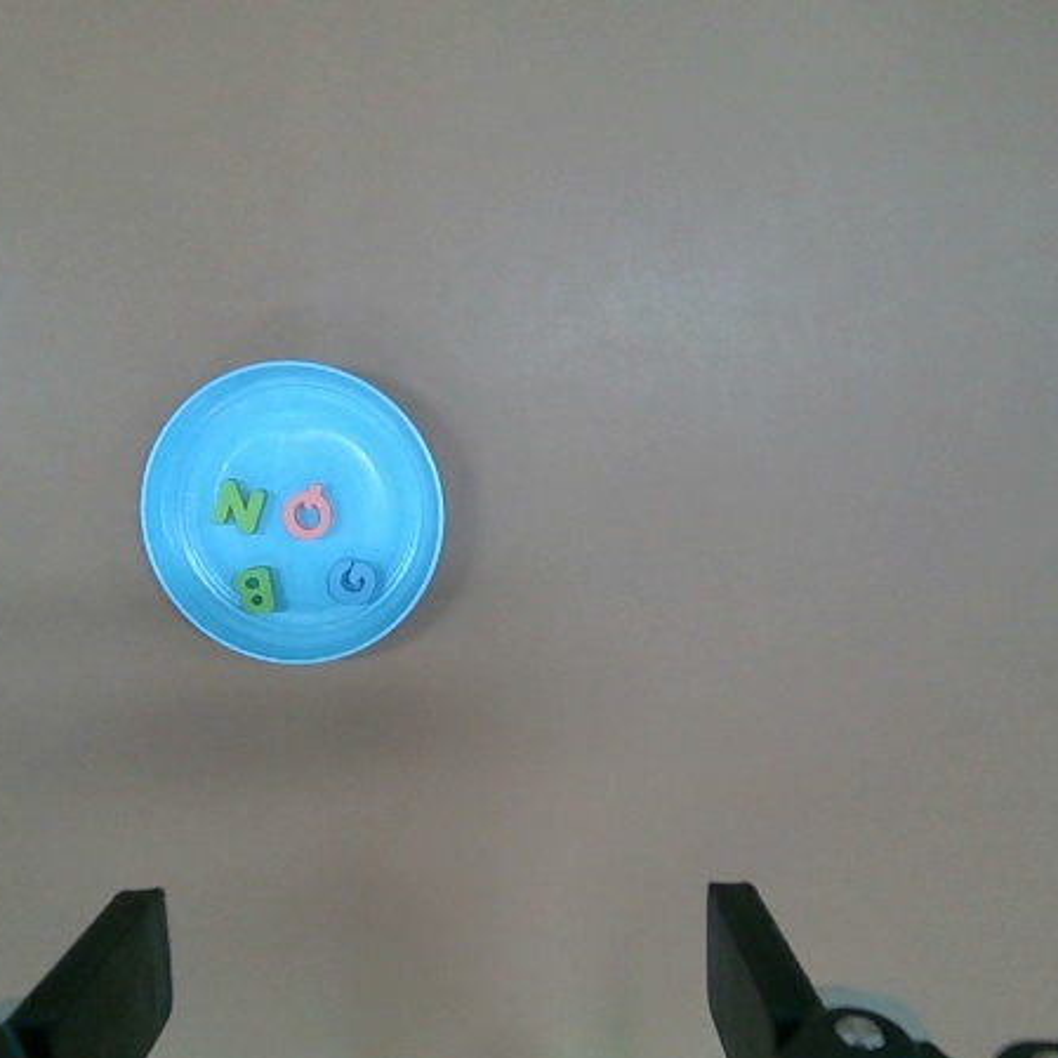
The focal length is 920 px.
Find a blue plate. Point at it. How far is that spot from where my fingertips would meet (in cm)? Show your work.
Where the fingertips would meet: at (437, 901), depth ≈ 16.4 cm
Blue plate: at (291, 488), depth ≈ 61.1 cm
Forward = object depth - fingertip depth = 61.1 - 16.4 = 44.7 cm
Right of the fingertips ≈ -12.8 cm
Down from the fingertips ≈ -11.4 cm
Distance = sqrt(forward^2 + right^2 + down^2) = sqrt(44.7^2 + (-12.8)^2 + (-11.4)^2) = 47.9 cm
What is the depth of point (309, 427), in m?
0.605
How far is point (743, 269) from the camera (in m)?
0.592
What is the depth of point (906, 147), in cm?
57.9
